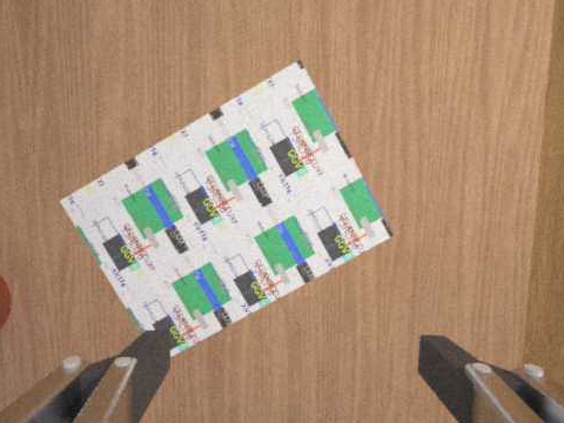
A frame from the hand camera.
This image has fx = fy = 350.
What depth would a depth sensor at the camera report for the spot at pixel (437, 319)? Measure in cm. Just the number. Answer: 39.1
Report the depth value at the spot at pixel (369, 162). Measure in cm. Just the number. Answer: 38.0
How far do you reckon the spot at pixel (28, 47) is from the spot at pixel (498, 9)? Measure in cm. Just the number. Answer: 48.4
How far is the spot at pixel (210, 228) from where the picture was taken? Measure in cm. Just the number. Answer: 37.8
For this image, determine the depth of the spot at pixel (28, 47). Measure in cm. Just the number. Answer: 36.3
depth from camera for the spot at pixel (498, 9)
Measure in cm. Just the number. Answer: 37.6
